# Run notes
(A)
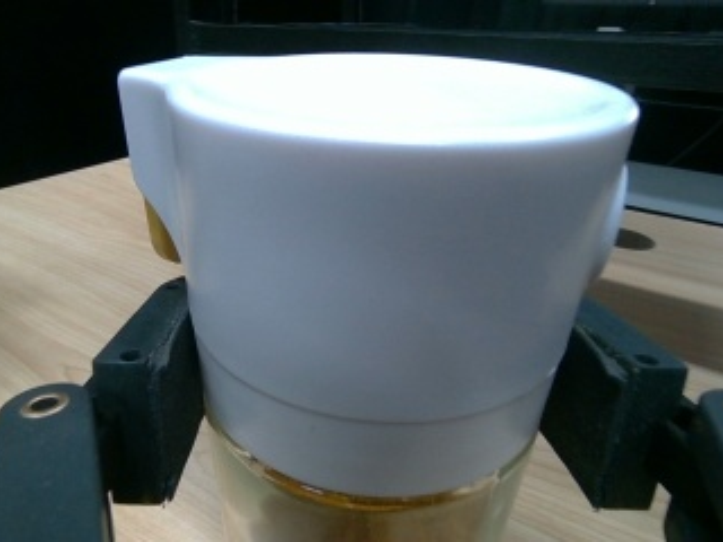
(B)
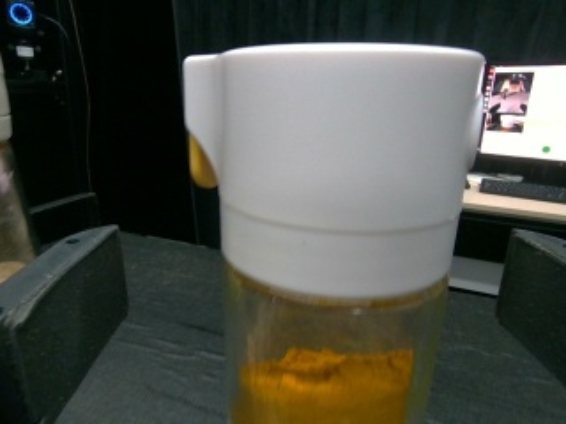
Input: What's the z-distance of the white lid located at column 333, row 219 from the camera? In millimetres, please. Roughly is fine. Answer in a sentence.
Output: It's about 72 millimetres away.
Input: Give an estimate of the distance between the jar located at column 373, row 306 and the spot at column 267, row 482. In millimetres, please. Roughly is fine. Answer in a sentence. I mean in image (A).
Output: It's about 36 millimetres.
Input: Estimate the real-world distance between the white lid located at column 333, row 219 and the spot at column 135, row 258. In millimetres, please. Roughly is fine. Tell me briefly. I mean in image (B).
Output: Roughly 238 millimetres.
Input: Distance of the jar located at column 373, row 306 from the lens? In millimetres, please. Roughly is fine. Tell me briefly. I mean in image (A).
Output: Approximately 54 millimetres.
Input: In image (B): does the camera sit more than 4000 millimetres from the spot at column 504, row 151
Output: no
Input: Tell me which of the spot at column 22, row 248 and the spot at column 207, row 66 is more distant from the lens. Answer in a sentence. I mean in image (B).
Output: I'd go with the spot at column 22, row 248.
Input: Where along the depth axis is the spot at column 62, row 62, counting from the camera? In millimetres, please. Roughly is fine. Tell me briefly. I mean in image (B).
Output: Maybe 1155 millimetres.
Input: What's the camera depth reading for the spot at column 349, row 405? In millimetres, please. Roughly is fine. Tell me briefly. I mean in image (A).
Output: About 61 millimetres.
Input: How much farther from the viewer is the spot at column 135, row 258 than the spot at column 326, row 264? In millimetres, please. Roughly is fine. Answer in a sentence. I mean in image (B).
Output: It's 202 millimetres farther away.
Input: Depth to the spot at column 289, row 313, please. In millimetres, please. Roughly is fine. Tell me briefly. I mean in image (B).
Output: Approximately 80 millimetres.
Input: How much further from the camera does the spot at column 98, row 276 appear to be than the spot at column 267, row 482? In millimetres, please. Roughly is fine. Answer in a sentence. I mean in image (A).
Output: The gap is 220 millimetres.
